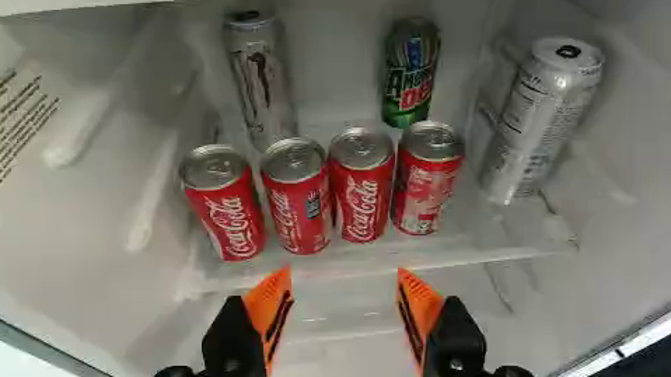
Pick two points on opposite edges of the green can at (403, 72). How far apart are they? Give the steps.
True span: about 6.6 cm
Opposite edges: (381, 70), (435, 75)
Span in the image = sqrt((435 - 381)^2 + (75 - 70)^2) = 54 px
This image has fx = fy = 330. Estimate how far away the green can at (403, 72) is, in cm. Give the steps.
Depth = focal length * true span / span in the image = 330 * 6.6 / 54 = 40.3 cm
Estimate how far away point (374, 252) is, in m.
0.340
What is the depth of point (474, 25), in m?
0.413
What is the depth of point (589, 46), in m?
0.272
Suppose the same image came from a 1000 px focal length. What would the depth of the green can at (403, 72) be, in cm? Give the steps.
Depth = focal length * true span / span in the image = 1000 * 6.6 / 54 = 122.2 cm
